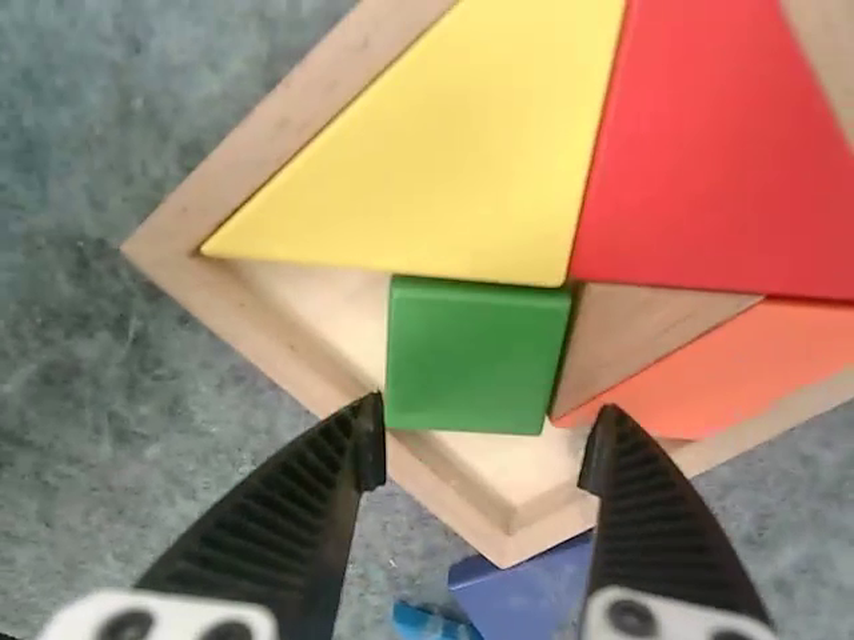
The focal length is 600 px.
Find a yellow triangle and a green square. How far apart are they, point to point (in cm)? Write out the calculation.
Yellow triangle: pixel (441, 147), depth ≈ 10.3 cm
Green square: pixel (474, 354), depth ≈ 12.1 cm
Offset in the image plane ≈ 3.7 cm
Depth offset = 12.1 − 10.3 = 1.8 cm
Distance = √(offset in the image plane² + depth offset²) = √(3.7² + 1.8²) = 4.1 cm
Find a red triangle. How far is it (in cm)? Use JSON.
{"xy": [719, 147], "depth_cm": 10.0}
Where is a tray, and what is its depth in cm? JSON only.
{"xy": [266, 338], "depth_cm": 12.3}
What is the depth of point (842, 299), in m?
0.114
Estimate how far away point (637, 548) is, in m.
0.085
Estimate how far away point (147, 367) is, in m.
0.139
